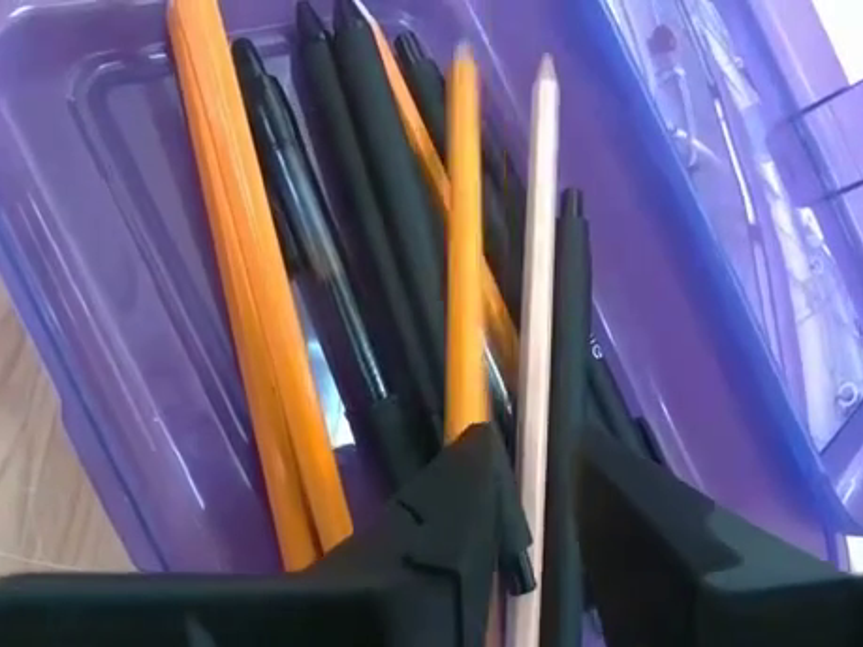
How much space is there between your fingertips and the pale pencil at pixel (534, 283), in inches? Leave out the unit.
2.1
